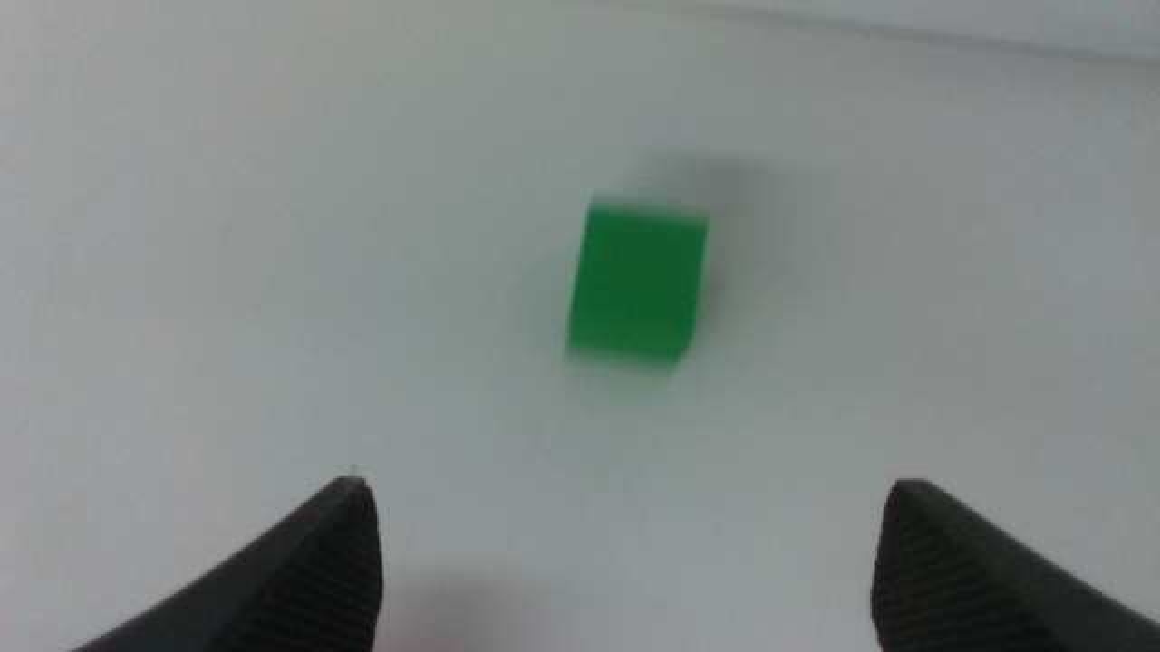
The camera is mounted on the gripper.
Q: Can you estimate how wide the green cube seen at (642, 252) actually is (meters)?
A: 0.048
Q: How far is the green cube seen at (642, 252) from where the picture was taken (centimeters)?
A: 32.4
